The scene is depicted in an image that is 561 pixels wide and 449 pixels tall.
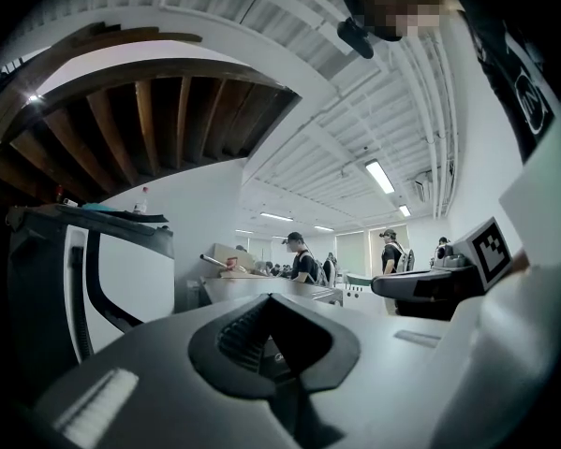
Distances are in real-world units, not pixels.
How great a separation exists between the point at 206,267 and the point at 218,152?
143.7cm

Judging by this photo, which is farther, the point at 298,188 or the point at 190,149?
the point at 298,188

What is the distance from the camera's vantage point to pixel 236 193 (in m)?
1.969

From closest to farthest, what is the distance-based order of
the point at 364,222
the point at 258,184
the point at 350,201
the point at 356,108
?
the point at 356,108 < the point at 258,184 < the point at 350,201 < the point at 364,222

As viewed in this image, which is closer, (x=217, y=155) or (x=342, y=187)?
(x=217, y=155)

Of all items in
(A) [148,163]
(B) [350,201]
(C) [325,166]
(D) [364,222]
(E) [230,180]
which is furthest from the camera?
(D) [364,222]

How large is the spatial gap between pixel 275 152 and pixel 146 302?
196.7 centimetres

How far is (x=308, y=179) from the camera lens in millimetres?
2839

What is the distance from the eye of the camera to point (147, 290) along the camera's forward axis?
307mm

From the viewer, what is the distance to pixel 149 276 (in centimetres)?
32.3

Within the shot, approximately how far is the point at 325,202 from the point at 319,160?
5.842 ft

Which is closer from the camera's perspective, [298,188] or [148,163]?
[148,163]

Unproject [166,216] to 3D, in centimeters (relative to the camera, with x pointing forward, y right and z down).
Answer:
(130.4, -127.2, -9.5)

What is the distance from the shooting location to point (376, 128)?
1.488 metres

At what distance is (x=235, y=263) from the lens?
46.50 inches

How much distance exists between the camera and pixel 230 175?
6.347ft

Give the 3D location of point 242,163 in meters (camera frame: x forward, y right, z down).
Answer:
(2.074, -0.592, -0.969)

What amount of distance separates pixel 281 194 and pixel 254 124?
197.8cm

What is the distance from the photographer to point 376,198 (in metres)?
3.423

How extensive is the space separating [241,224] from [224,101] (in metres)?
3.794

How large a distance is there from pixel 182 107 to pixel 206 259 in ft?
3.805

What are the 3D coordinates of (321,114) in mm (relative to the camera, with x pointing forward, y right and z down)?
(1170, 417, -1074)

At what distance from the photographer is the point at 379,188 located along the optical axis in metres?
2.674
